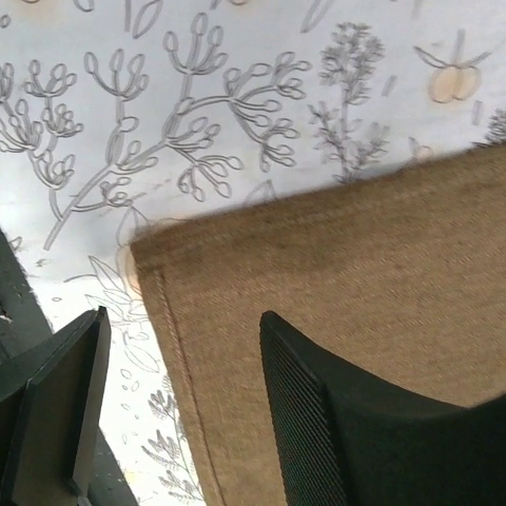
1. Say whether the cloth seen at [424, 274] is less than 200mm from the pincer tips. (yes/no)
yes
